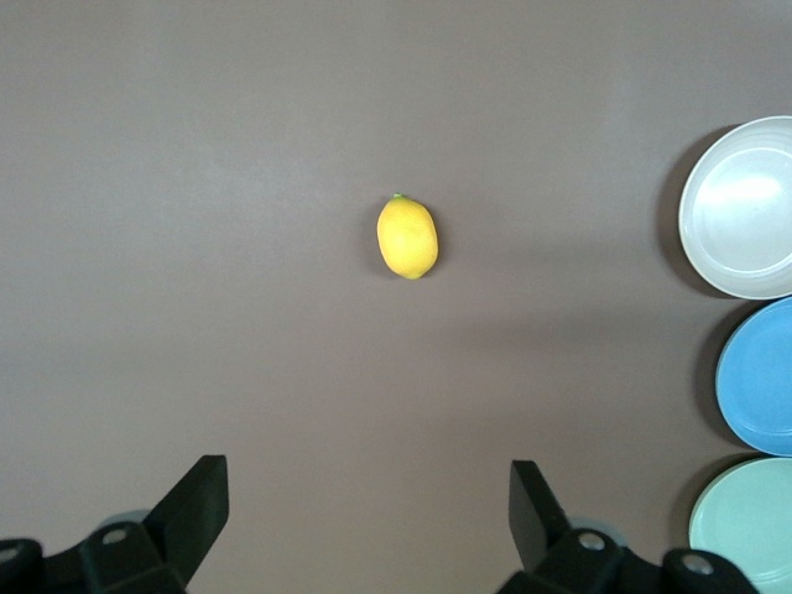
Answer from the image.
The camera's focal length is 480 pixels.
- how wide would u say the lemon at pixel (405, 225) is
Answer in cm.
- The span of the lemon at pixel (405, 225) from edge to edge is 6.1 centimeters.
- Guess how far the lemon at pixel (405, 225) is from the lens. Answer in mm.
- The lemon at pixel (405, 225) has a depth from the camera of 495 millimeters.
